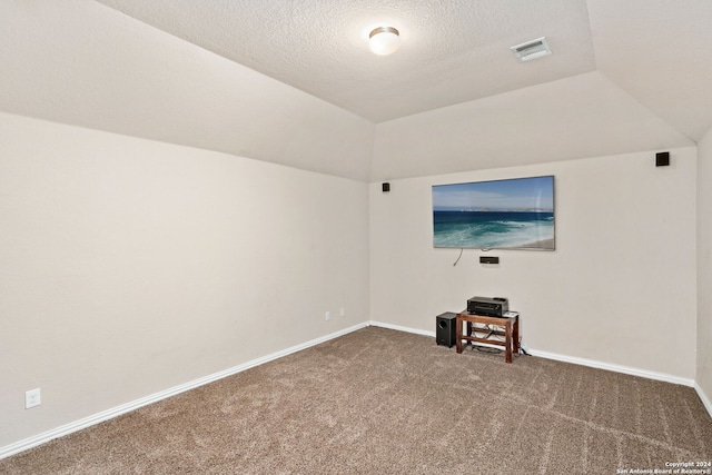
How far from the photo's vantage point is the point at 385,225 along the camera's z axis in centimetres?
530

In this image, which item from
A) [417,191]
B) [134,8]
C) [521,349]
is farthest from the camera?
[417,191]

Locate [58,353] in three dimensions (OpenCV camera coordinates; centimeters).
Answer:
(-211, 82, 253)

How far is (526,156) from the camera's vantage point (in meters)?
3.98

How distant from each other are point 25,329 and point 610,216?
5.01 meters

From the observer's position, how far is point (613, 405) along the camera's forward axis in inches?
112

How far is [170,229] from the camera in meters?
3.16

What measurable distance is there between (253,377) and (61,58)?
9.52 feet

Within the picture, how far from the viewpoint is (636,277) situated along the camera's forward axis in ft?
11.5

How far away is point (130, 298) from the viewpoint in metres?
2.91

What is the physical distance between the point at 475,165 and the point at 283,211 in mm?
2396

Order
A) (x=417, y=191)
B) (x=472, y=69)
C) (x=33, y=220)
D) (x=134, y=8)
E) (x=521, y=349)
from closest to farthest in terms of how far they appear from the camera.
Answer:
1. (x=134, y=8)
2. (x=33, y=220)
3. (x=472, y=69)
4. (x=521, y=349)
5. (x=417, y=191)

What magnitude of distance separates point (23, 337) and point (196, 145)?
192 centimetres

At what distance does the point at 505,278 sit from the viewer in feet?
14.1

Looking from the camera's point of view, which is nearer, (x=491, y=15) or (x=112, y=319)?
(x=491, y=15)

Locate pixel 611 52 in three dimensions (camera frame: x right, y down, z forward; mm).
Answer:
(1694, -1225, 2369)

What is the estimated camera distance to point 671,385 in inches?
127

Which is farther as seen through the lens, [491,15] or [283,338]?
[283,338]

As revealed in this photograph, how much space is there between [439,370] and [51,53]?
3.91 meters

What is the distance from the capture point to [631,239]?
3.50 metres

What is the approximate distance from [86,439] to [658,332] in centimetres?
485

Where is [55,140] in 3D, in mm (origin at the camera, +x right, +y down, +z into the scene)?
(-2099, -675, 2490)
